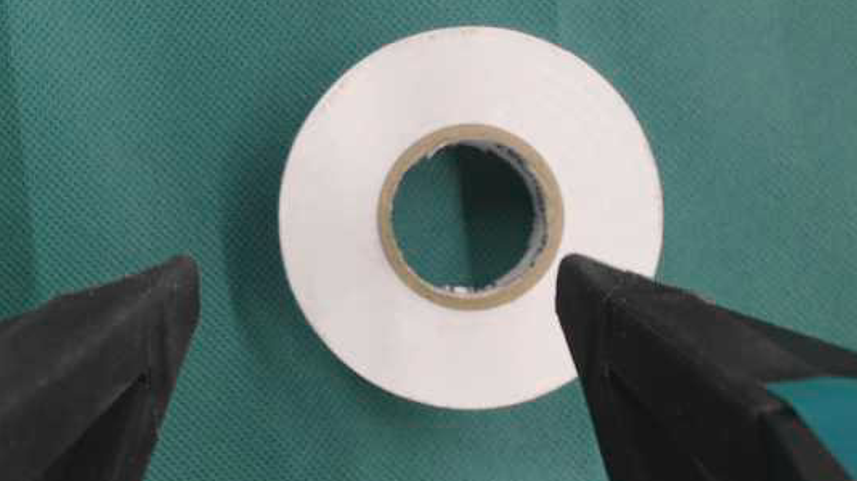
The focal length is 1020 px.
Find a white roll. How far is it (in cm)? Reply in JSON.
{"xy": [504, 92], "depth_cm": 20.1}
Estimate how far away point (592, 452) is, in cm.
22.0
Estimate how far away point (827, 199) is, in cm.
22.0
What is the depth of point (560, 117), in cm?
20.2
